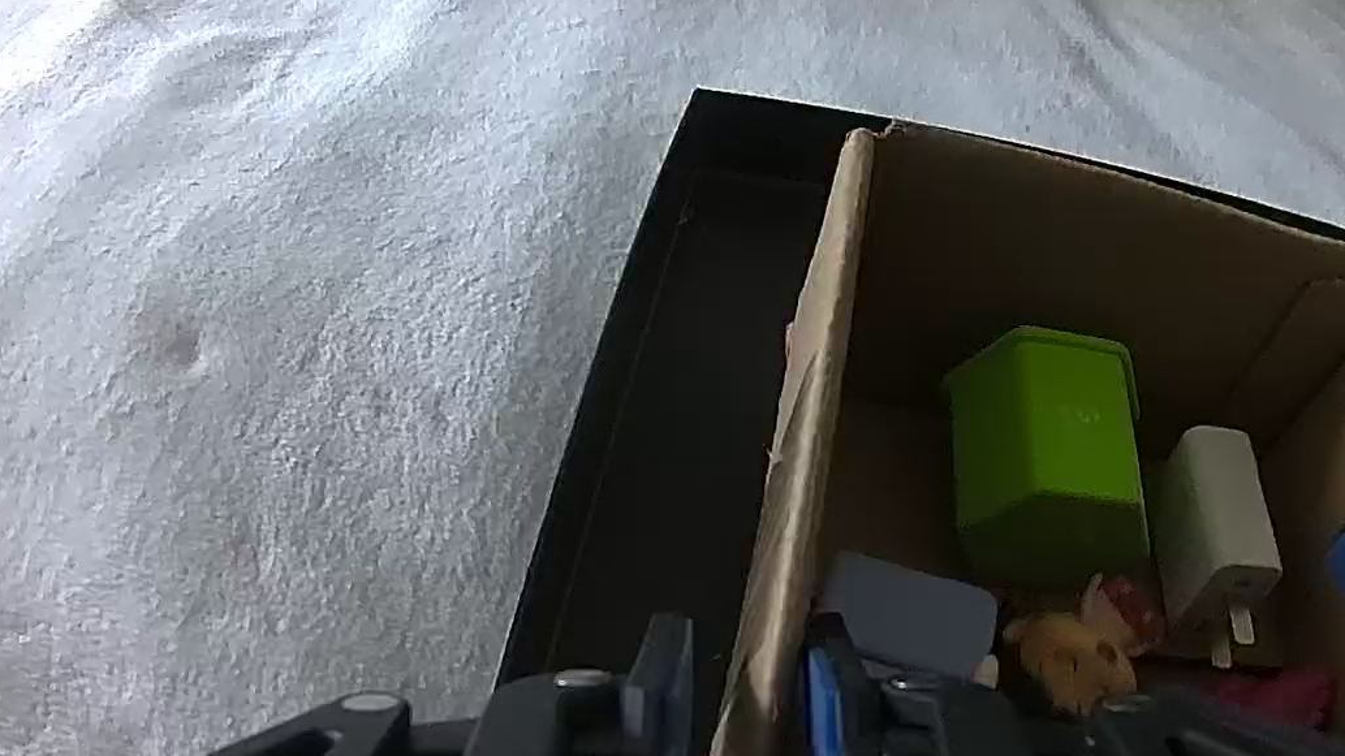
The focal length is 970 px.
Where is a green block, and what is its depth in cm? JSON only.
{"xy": [1047, 404], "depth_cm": 21.5}
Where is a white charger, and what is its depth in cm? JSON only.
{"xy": [1214, 534], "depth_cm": 21.1}
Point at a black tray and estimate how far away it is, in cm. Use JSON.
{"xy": [656, 492], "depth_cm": 24.8}
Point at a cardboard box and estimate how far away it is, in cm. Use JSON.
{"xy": [1264, 328], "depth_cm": 22.4}
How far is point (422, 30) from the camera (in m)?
0.416
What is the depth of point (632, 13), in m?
0.437
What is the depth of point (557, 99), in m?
0.374
